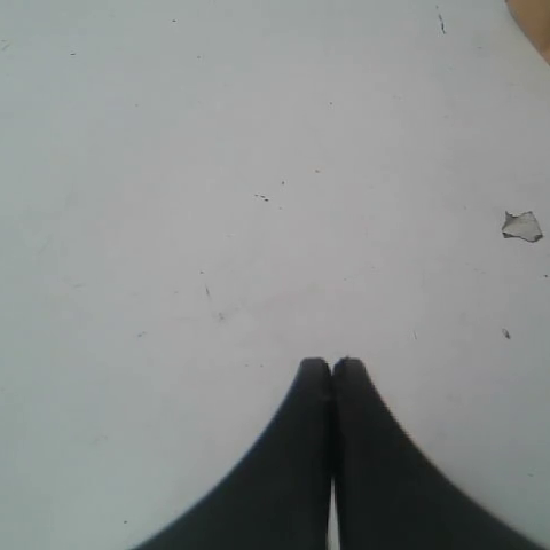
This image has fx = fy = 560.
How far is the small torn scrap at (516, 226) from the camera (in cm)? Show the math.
True size ≈ 1.9 cm
Edges: (502, 226), (539, 226)
Apparent size = 539 - 502 = 37 px
Distance = focal length * true size / apparent size = 560 * 1.9 / 37 = 28.8 cm
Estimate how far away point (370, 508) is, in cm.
6.7
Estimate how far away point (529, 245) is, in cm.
28.9
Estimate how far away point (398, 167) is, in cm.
32.9
